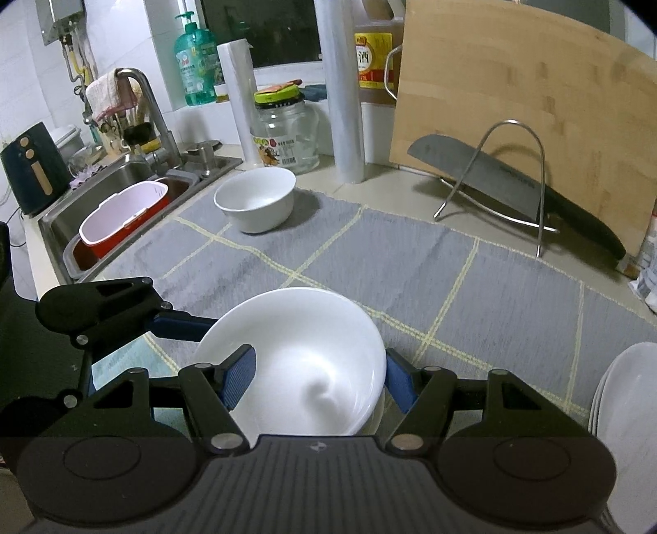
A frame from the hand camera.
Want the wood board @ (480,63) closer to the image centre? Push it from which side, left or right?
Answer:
Right
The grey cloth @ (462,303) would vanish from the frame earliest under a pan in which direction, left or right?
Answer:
Left
